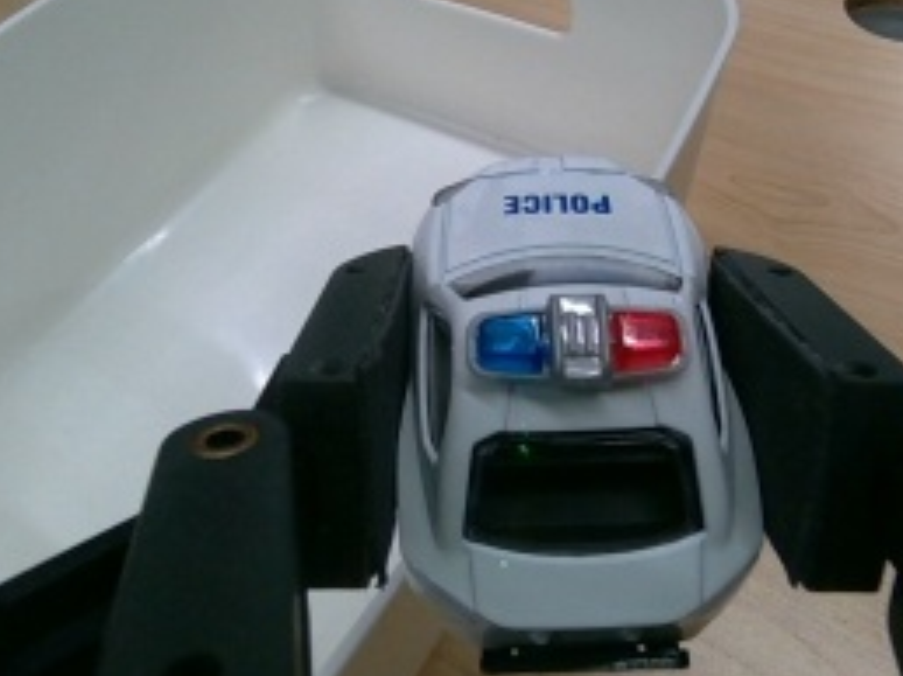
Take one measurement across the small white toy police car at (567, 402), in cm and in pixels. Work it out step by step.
Physical size ≈ 3.6 cm
Opposite edges: (411, 402), (733, 402)
Size in the image = 733 - 411 = 322 px
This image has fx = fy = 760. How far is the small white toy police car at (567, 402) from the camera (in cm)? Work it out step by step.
Distance from the camera = focal length · physical size / size in the image = 760 · 3.6 / 322 = 8.5 cm
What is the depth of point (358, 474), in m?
0.07
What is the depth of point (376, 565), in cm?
7.8
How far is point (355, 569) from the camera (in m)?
0.07
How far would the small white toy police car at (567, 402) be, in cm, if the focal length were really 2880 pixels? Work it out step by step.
Distance from the camera = focal length · physical size / size in the image = 2880 · 3.6 / 322 = 32.2 cm
